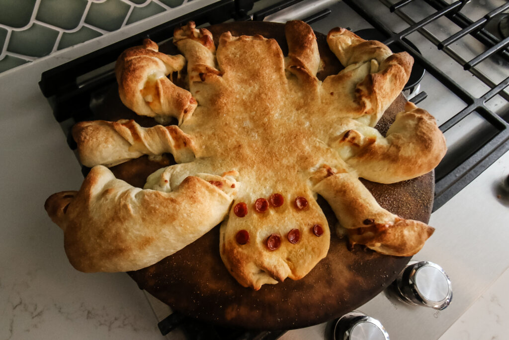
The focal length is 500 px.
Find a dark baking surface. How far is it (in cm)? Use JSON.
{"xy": [289, 297], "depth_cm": 48.5}
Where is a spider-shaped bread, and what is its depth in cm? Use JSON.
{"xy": [250, 155], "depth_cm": 52.0}
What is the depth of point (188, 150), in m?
0.52
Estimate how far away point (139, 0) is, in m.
0.69
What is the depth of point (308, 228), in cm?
49.7
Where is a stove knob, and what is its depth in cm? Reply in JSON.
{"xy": [424, 284], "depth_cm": 53.4}
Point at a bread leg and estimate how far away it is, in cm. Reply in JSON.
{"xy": [128, 142], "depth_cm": 51.7}
